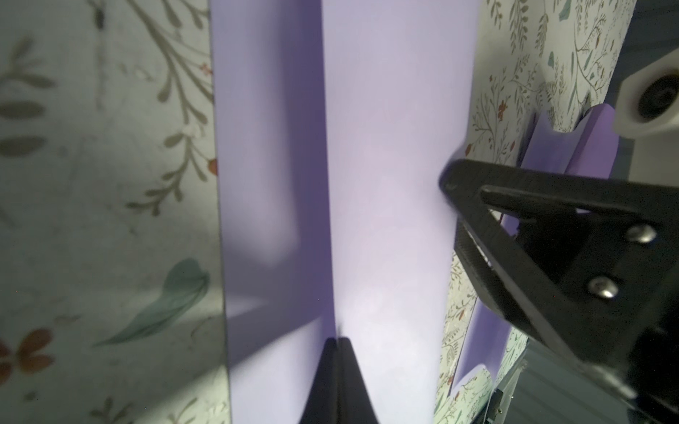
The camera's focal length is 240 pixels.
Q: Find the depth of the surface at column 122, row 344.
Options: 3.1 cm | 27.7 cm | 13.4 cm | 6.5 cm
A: 6.5 cm
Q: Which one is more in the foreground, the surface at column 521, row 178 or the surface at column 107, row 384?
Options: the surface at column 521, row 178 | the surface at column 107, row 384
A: the surface at column 107, row 384
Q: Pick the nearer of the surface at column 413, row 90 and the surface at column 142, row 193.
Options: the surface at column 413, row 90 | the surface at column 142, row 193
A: the surface at column 142, row 193
